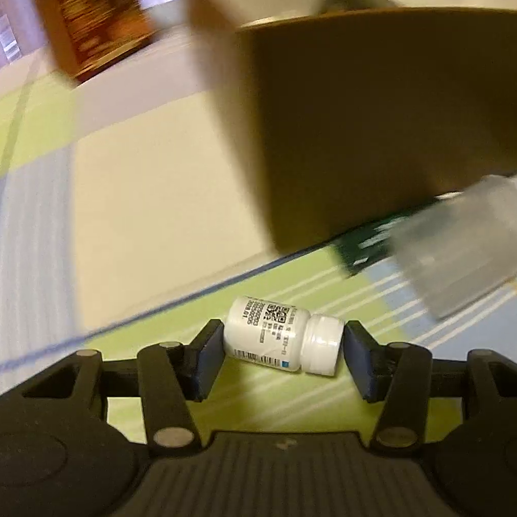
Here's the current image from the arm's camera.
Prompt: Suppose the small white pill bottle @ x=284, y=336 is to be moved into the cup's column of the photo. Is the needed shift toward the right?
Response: yes

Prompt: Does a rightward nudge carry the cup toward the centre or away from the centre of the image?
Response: away from the centre

